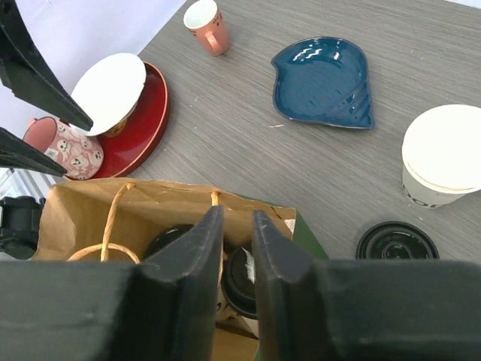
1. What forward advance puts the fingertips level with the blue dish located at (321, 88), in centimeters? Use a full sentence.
The approach-axis offset between the TCP and the blue dish located at (321, 88) is 34.3 centimeters.
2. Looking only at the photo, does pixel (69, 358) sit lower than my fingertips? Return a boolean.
True.
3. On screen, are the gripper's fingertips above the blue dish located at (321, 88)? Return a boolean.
False.
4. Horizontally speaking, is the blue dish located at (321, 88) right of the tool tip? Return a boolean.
true
